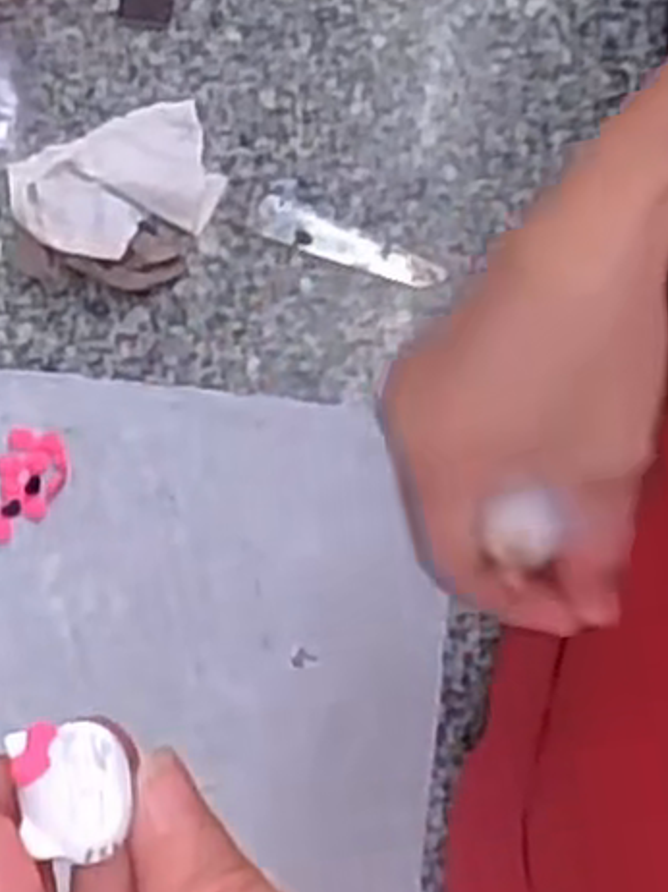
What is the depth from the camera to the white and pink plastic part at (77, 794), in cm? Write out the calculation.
Opposite edges: (69, 721), (69, 869)
Real span across the line of sight ~ 2.7 cm
Apparent span = 869 - 721 = 148 px
Focal length ~ 1430 px
Distance = focal length * real span / apparent span = 1430 * 2.7 / 148 = 26.1 cm
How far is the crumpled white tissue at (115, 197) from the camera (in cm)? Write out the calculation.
Opposite edges: (14, 224), (205, 141)
Real span across the line of sight ~ 9.7 cm
Apparent span = sqrt((205 - 14)**2 + (224 - 141)**2) = 208 px
Distance = focal length * real span / apparent span = 1430 * 9.7 / 208 = 66.7 cm
